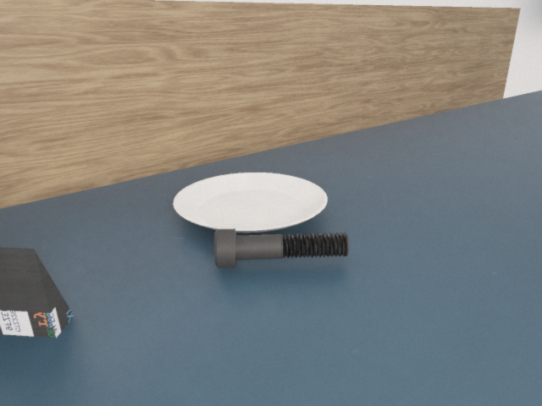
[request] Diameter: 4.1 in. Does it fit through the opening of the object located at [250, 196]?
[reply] yep
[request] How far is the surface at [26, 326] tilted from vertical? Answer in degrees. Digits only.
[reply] 0
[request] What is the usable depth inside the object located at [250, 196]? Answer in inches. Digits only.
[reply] 0.5
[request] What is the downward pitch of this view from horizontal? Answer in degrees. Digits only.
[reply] 23
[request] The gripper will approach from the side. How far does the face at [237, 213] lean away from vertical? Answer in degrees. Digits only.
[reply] 90
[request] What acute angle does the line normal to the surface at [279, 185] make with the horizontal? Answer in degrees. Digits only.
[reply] 62
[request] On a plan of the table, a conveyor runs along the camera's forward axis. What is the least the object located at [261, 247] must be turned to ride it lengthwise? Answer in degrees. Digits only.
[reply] 87
